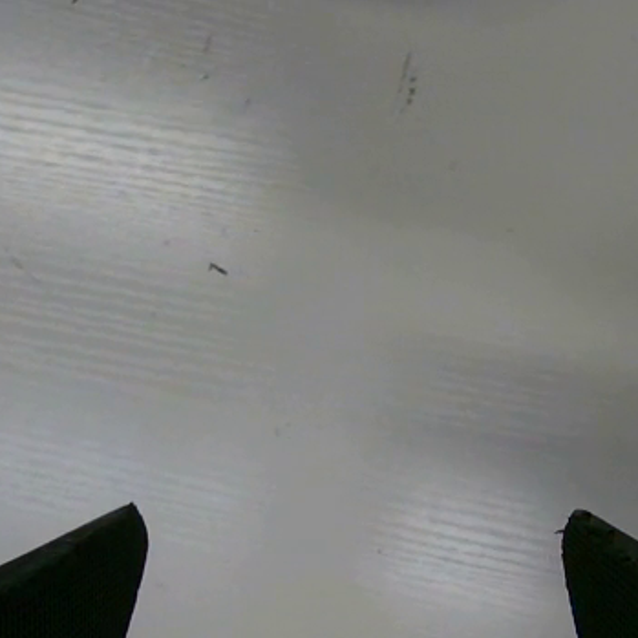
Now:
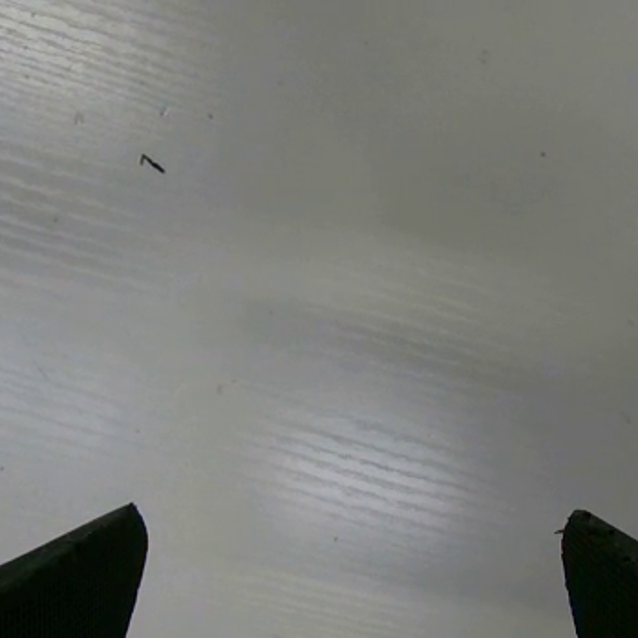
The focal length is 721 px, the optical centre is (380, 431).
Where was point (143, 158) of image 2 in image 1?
[212, 266]
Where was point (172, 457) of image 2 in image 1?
[246, 488]
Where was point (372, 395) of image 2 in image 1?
[396, 430]
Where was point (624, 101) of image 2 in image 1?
[568, 183]
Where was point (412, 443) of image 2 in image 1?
[433, 467]
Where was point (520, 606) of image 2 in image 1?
[545, 608]
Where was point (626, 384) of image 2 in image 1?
[609, 407]
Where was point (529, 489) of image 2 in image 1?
[538, 501]
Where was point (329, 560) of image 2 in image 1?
[376, 570]
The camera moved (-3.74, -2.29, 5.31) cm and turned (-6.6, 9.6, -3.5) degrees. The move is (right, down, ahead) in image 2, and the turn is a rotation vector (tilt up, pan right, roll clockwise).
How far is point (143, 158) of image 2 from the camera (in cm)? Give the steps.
Same point in image 1: (212, 266)
Lens distortion: small
Corrected for the turn = (212, 266) rotated by (6.6, -9.6, 3.5) degrees = (84, 149)
Disparity in x = 84 - 143 = -59 px
Pixels from centre = 84 - 380 = -296 px
Depth = (focal length * move right - pixels from centre * move ahead) / disparity = (721 * (-3.74) - (-296) * 5.31) / (-59) = (-2696.54 - (-1571.76)) / (-59) = -1124.78 / (-59) = 19.1 cm
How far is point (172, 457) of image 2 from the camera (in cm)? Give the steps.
Same point in image 1: (246, 488)
Lens distortion: small
Corrected for the turn = (246, 488) rotated by (6.6, -9.6, 3.5) degrees = (115, 393)
Disparity in y = 393 - 457 = -64 px
Pixels from centre = 393 - 431 = -38 px
Depth = (focal length * move down - pixels from centre * move ahead) / disparity = (721 * (-2.29) - (-38) * 5.31) / (-64) = (-1651.09 - (-201.78)) / (-64) = -1449.31 / (-64) = 22.6 cm
